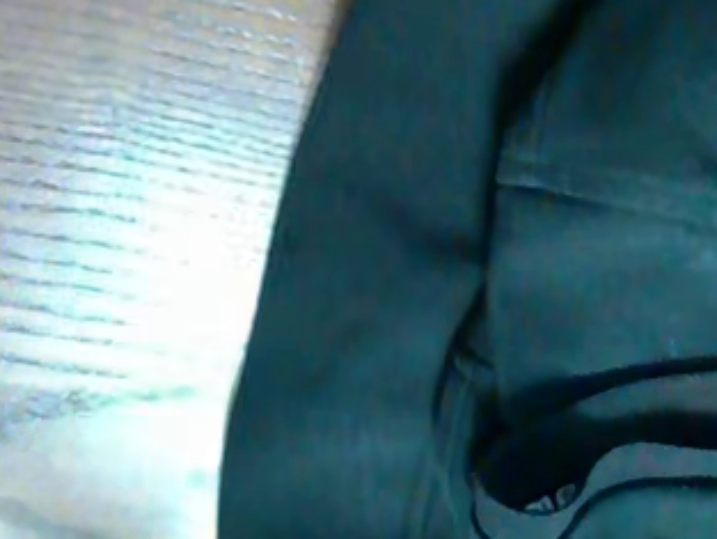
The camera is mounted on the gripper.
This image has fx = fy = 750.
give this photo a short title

dark teal fabric beside a pale lined surface

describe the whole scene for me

it's a blurry close-up where dark blue-green fabric with seams and creases fills most of the view. on the left is a pale surface with rows of thin lines, partly washed out by bright light. there's a dark opening with curved edges near the bottom right.

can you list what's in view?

there's some dark teal fabric with seams and folds, and a bright, pale surface with thin lines across it.

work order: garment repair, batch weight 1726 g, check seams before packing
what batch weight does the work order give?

1726 g

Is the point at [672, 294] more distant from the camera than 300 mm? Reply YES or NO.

NO

